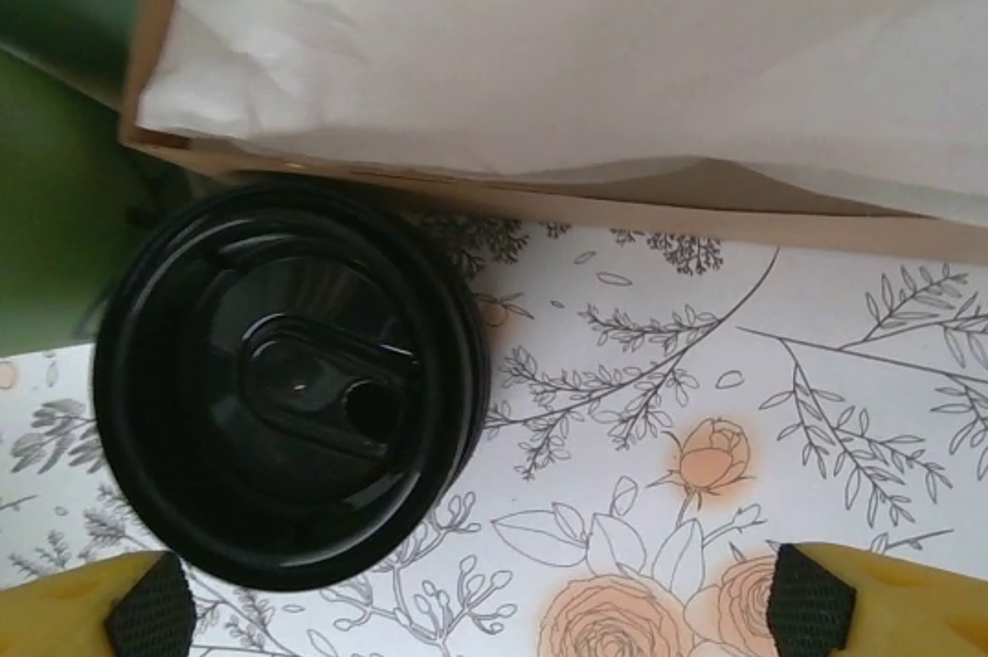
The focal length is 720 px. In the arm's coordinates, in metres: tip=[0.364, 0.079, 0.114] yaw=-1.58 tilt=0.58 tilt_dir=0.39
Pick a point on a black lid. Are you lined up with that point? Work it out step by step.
Black lid: pixel (291, 373)
Spot straight below the gripper: (570, 474)
Error right in the image ≈ -0.068 m
Error up in the image ≈ 0.028 m
Image right, in the arm's axes = (cos(yaw), sin(yaw)) = (cos(-1.58), sin(-1.58)) = (-0.009, -1.000)
Image up, in the arm's axes = (-sin(yaw), cos(yaw)) = (1.000, -0.009)
Move = error right × image right + error up × image up = -0.068 × (-0.009, -1.000) + 0.028 × (1.000, -0.009) = (0.029, 0.068) m
New position = tip + move = (0.364, 0.079) + (0.029, 0.068) = (0.393, 0.147) m
Length of the move = √(0.029² + 0.068²) = 0.074 m
Lined up (within 0.02 m)? 0.074 ≥ 0.02, so no
